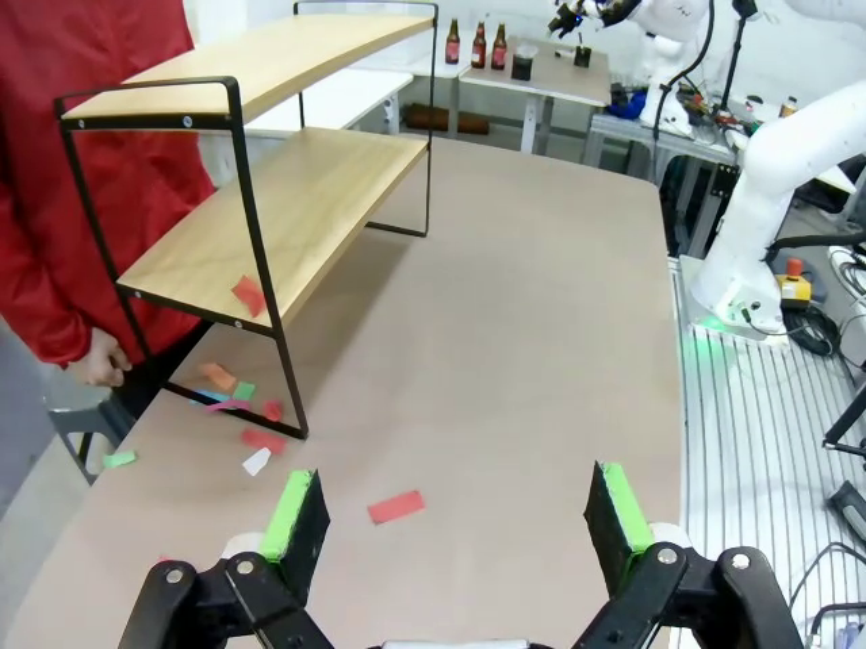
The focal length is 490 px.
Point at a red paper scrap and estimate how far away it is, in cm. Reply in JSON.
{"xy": [398, 506], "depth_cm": 44.3}
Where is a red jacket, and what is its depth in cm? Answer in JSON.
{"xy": [96, 176], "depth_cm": 51.1}
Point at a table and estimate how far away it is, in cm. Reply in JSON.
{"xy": [513, 406], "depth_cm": 53.7}
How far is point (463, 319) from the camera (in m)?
0.634
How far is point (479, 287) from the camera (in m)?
0.684
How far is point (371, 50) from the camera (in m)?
0.398
